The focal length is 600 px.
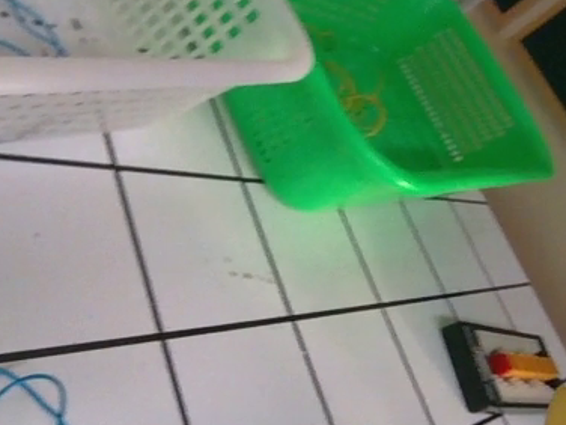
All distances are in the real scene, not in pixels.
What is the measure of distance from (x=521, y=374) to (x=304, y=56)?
329mm

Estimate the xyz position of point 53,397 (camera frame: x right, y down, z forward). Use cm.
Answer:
(-9.6, 7.7, 24.5)

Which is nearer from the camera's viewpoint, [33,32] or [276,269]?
[33,32]

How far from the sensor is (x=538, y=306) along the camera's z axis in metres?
0.650

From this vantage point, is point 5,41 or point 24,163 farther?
point 5,41

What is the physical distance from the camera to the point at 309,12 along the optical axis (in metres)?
0.575

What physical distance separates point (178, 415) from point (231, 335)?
0.060 meters

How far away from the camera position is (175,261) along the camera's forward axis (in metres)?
0.328

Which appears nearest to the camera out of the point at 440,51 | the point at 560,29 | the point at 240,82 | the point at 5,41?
the point at 240,82

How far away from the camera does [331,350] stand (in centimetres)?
38.3

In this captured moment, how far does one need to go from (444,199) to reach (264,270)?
1.002 feet

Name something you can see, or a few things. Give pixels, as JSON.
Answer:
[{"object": "yellowish cable", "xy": [352, 104]}]

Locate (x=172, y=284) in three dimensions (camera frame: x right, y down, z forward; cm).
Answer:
(-6.0, 3.8, 31.9)

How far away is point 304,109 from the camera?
36.3cm

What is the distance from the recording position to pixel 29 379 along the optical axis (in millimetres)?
241

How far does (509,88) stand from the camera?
2.070 feet

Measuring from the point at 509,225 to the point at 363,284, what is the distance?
14.71 inches

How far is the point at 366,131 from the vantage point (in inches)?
22.12
